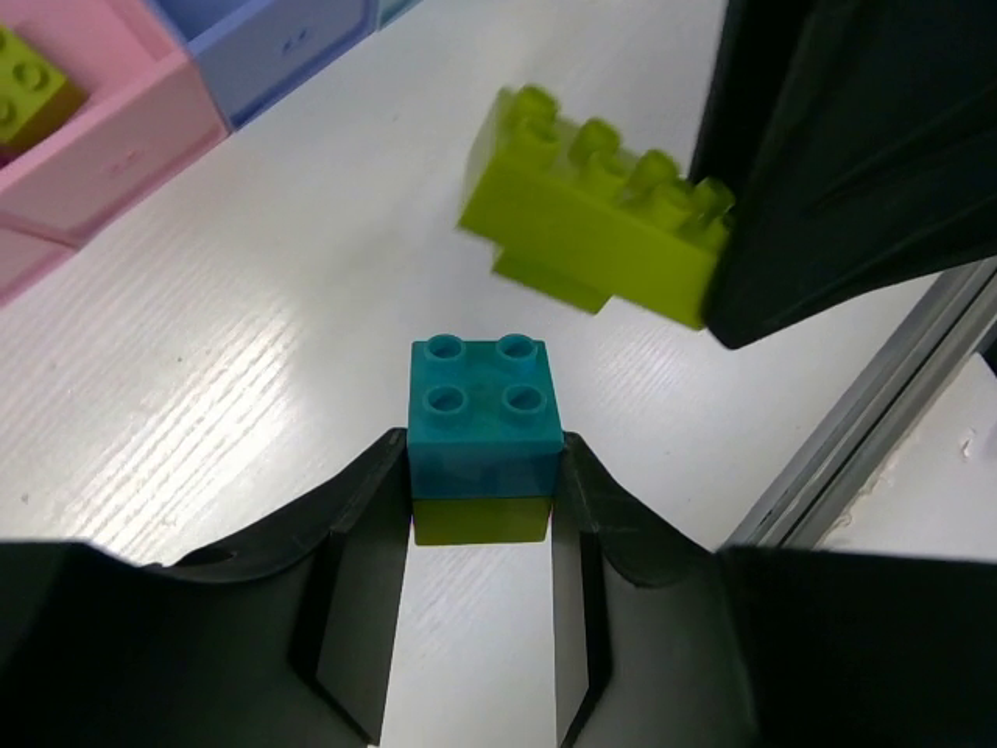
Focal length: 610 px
Q: So how far is the pink bin near [109, 117] from the lime green brick near [482, 519]? No need to be exact.
A: roughly 15 centimetres
Q: The teal brick near [485, 409] is how far from the camera? No need to be exact.
A: roughly 13 centimetres
Q: Does the long lime brick near [600, 211] or the pink bin sit farther from the camera?
A: the pink bin
Q: What's the grasp width for the teal brick near [485, 409]? No need to be exact.
A: roughly 3 centimetres
